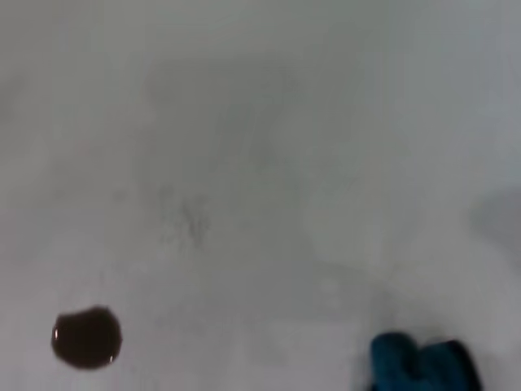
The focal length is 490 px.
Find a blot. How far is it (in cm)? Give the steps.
Position in the image: (86, 337)
Edges: (52, 348), (121, 331)
Size in the image = √((121 - 52)² + (348 - 331)²) = 71 px
Physical size ≈ 4.5 cm
Depth = focal length × physical size / size in the image = 490 × 4.5 / 71 = 31.1 cm
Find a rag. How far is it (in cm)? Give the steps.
Position in the image: (422, 363)
Edges: (371, 361), (472, 361)
Size in the image = 472 - 371 = 101 px
Physical size ≈ 5.3 cm
Depth = focal length × physical size / size in the image = 490 × 5.3 / 101 = 25.7 cm
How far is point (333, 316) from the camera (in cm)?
29.4
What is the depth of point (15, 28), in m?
0.379
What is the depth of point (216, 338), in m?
0.301
